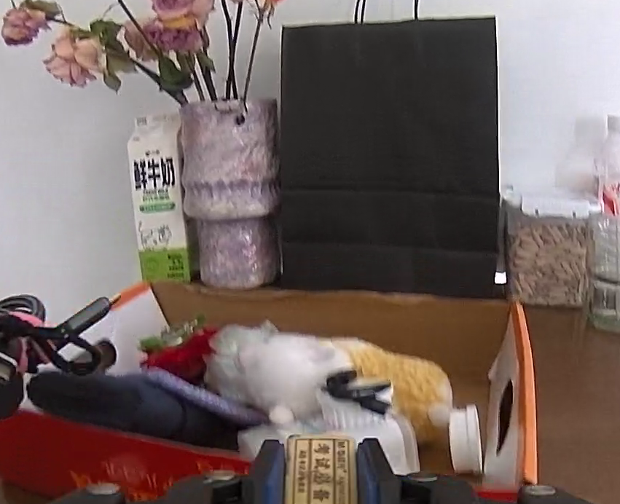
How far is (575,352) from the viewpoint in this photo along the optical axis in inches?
18.26

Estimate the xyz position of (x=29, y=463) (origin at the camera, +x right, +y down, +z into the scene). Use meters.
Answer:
(-0.173, 0.123, 0.280)

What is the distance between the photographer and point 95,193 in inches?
33.71

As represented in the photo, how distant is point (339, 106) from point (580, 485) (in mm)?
470

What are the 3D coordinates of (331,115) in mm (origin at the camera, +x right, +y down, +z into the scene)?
(25, -158, 613)

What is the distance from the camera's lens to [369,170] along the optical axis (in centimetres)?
61.1

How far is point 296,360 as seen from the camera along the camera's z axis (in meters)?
0.30

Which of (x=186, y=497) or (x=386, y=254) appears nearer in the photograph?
(x=186, y=497)

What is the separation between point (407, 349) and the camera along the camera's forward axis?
429 mm

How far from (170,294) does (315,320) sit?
0.461ft

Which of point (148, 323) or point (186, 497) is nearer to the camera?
point (186, 497)

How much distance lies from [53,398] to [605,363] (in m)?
0.45

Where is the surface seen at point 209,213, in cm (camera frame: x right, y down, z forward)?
(-12.5, -4.9, 66.8)

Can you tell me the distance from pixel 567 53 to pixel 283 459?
26.20 inches

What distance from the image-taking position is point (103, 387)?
0.812 ft

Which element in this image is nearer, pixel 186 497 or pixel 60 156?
pixel 186 497

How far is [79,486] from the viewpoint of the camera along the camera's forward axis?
0.27m

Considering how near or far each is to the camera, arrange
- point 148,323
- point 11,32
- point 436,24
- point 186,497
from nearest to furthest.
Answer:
1. point 186,497
2. point 148,323
3. point 436,24
4. point 11,32

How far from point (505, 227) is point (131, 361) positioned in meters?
0.42

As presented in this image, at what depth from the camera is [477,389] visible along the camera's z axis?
0.40 metres

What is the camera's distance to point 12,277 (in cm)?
96.6

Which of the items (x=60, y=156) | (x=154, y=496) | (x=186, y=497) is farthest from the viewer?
(x=60, y=156)

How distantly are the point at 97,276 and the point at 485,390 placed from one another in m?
0.71
